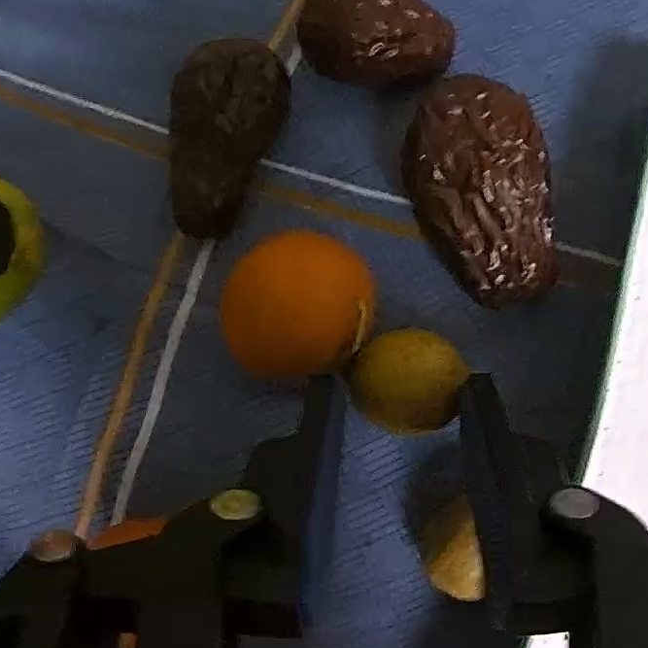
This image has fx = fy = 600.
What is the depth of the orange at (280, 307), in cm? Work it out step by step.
Real size: about 3.5 cm
Endpoints: (220, 323), (373, 284)
Apparent size = sqrt((373 - 220)^2 + (323 - 284)^2) = 158 px
Depth = focal length * real size / apparent size = 600 * 3.5 / 158 = 13.3 cm
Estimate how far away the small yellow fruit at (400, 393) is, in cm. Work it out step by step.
Real size: about 2.3 cm
Endpoints: (387, 428), (426, 330)
Apparent size = sqrt((426 - 387)^2 + (428 - 330)^2) = 105 px
Depth = focal length * real size / apparent size = 600 * 2.3 / 105 = 13.1 cm
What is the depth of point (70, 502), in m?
0.133
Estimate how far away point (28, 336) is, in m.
0.151
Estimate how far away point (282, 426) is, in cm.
13.9
